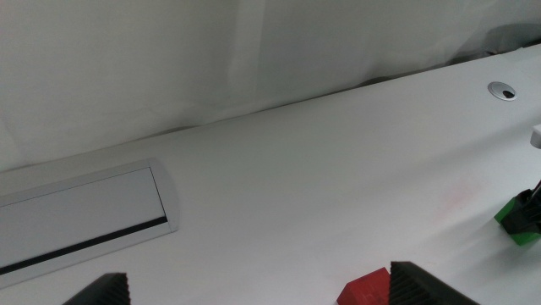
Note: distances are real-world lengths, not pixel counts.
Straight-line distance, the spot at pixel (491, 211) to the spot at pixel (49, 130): five hundred fifty-nine millimetres.
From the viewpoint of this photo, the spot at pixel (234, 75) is five hundred twenty-six millimetres away.
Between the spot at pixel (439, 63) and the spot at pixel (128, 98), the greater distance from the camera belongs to the spot at pixel (439, 63).
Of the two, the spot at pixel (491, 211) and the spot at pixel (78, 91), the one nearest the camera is the spot at pixel (78, 91).
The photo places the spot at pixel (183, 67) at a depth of four hundred seventy millimetres.
